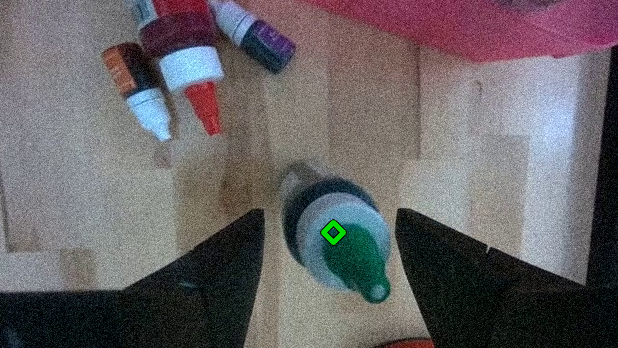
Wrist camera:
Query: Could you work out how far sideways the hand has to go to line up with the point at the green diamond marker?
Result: Left by 0.1 inches.
